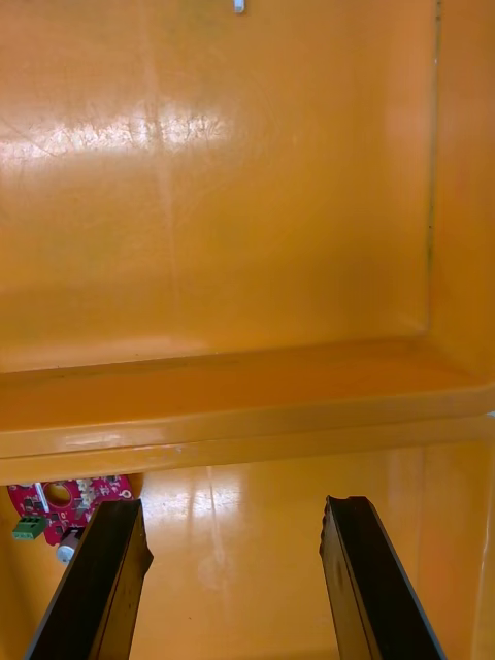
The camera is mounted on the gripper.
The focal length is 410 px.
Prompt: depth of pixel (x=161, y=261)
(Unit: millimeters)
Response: 237 millimeters

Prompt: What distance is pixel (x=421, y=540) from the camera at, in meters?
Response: 0.294 meters

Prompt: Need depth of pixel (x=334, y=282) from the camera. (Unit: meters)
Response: 0.243 meters

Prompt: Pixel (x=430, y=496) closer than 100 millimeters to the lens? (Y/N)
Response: N

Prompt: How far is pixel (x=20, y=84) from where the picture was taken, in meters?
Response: 0.210 meters

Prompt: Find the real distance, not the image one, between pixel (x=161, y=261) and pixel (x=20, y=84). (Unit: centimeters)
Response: 11.7 centimeters

